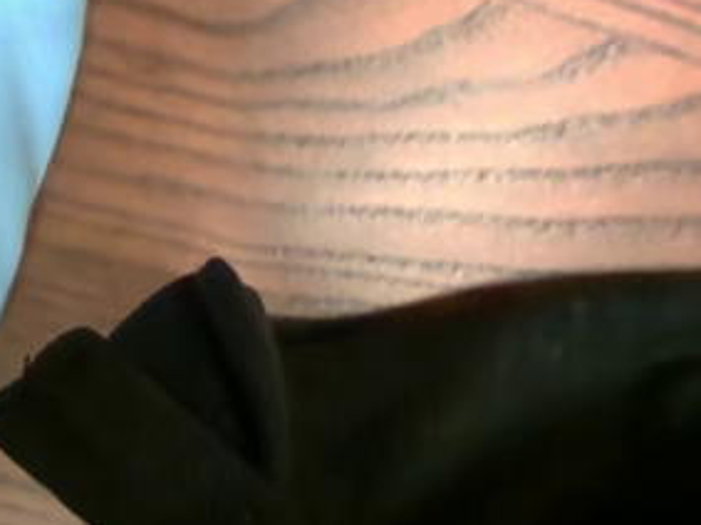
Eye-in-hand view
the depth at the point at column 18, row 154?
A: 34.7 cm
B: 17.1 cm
B
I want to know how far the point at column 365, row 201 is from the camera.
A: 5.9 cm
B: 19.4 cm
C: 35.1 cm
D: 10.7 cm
B
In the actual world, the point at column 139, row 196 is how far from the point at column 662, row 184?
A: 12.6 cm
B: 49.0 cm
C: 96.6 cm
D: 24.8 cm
A
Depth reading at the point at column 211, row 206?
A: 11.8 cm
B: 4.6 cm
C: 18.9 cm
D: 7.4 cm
C
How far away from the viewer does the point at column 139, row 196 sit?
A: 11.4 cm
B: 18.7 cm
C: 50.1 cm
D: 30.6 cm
B
